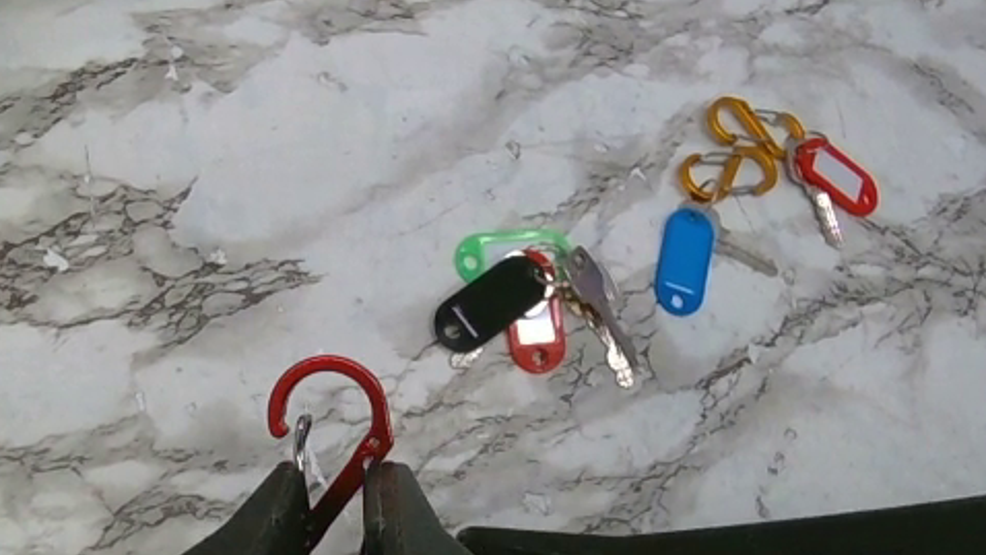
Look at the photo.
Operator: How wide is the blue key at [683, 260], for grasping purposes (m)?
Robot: 0.023m
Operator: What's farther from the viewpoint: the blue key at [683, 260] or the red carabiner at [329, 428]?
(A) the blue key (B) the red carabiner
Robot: A
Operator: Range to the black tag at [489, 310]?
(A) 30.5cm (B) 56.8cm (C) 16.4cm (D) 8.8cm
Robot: A
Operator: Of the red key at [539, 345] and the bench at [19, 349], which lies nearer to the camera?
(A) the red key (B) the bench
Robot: B
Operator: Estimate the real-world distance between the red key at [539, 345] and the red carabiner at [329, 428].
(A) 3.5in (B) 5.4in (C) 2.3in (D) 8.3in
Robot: A
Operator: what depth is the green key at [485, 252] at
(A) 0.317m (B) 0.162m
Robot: A
